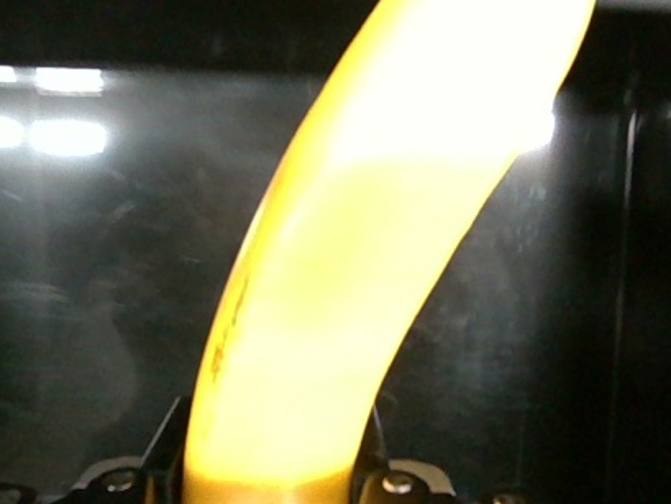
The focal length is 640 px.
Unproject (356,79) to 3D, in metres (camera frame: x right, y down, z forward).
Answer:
(0.003, -0.027, 0.100)

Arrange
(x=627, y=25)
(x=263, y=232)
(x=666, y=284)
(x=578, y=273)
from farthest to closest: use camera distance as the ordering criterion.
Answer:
(x=578, y=273), (x=666, y=284), (x=627, y=25), (x=263, y=232)

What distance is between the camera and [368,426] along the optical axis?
0.15 m

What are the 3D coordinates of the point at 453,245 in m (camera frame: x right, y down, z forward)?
(0.021, -0.001, 0.112)

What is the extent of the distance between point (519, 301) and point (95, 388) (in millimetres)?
171

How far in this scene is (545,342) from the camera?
0.848ft

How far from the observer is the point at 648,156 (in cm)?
24.0

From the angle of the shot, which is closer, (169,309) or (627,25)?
(627,25)

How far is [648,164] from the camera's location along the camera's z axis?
0.24 meters

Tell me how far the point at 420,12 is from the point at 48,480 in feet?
0.79

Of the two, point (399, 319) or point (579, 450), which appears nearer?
point (399, 319)

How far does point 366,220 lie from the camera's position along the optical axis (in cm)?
10.3

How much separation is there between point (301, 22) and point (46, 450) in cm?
19.3

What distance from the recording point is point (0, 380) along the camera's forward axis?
248 millimetres

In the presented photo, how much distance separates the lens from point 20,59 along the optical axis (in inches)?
8.89

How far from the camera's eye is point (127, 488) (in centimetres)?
11.8

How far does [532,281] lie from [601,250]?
0.03 metres

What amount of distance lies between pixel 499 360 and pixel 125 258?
0.15 m

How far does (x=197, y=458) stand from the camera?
0.12m

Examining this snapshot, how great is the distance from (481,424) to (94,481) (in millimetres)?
177

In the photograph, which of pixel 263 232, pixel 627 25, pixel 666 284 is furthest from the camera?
pixel 666 284

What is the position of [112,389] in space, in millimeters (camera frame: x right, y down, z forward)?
(-88, 54, 251)
